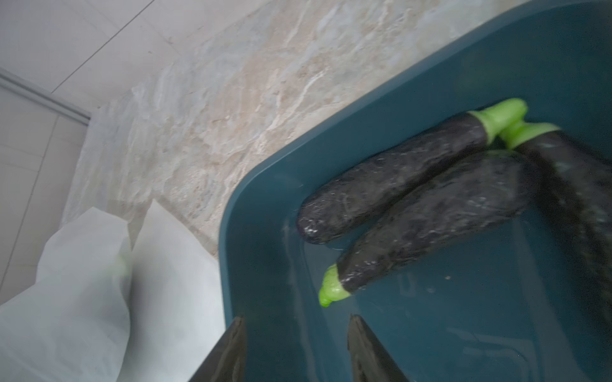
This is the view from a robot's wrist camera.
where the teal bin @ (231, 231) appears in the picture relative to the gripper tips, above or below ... above
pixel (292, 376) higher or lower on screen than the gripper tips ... lower
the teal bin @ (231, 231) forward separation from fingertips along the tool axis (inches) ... 2.9
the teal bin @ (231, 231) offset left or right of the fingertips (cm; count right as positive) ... -5.0
